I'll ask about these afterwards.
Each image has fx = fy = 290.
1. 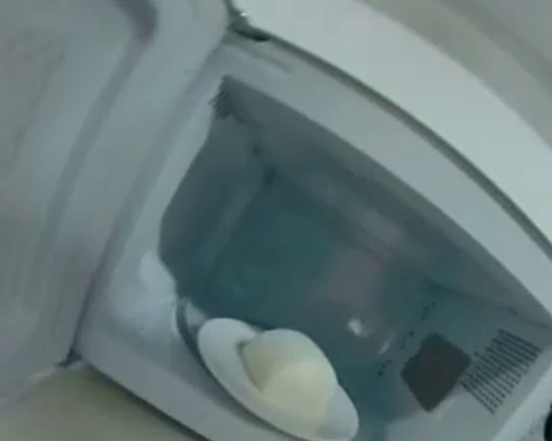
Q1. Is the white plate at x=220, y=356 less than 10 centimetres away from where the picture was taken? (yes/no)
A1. no

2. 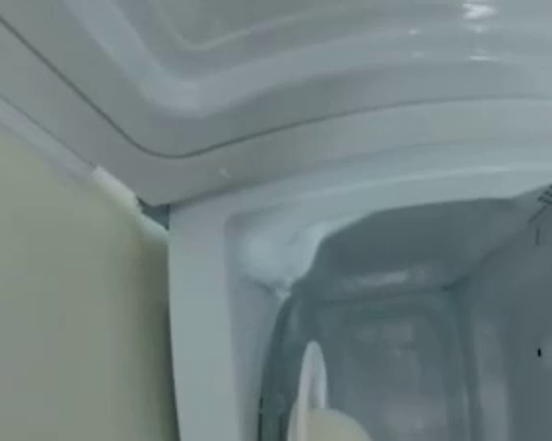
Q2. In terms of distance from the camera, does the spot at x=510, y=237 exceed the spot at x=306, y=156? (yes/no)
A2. yes

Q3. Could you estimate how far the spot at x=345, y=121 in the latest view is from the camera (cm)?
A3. 10.0 centimetres

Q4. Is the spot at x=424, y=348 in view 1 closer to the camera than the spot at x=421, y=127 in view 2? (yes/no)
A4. no

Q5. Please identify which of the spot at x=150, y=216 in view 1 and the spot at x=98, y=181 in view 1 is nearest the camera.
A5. the spot at x=98, y=181 in view 1

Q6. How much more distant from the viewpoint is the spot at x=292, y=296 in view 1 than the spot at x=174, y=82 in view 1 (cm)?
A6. 25.0 centimetres

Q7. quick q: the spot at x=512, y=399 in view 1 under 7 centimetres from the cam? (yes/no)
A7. no

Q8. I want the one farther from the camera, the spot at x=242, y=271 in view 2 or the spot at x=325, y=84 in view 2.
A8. the spot at x=242, y=271 in view 2

